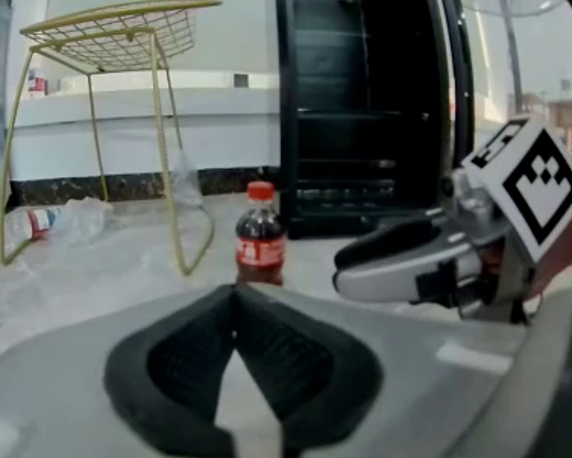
### Tell me how far it is between point [293, 18] and the soda bottle at pixel [258, 235]. Give it in inches.
16.0 inches

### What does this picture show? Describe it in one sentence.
A gripper with black fingers faces a pale surface holding a red-capped bottle of dark drink, with a gold wire rack on the left, a tall black cabinet-like unit behind, and another gripper bearing a black-and-white marker on the right.

### Give me the range from the camera to point [141, 144]. Give it in inches.
24.2 inches

### Less than 40 inches between the lens and the point at pixel [355, 44]? (yes/no)
yes

### How far away does the soda bottle at pixel [258, 235] sit from the point where this was shot (inches)?
10.2 inches

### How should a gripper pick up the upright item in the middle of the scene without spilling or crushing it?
Grip it gently but firmly around its middle and keep it upright while lifting.

